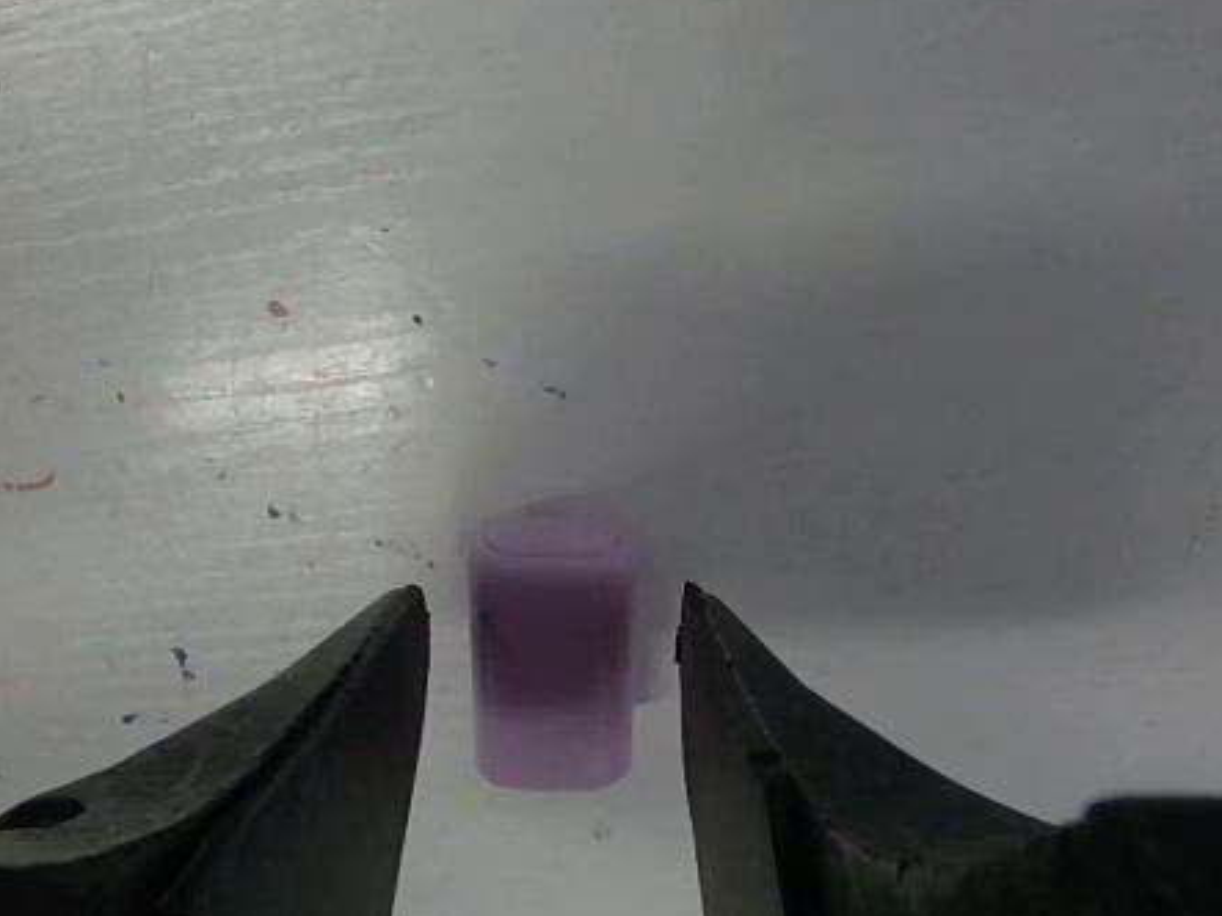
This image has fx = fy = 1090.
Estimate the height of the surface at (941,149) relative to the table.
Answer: 0 centimeters.
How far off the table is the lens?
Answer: 14 centimeters.
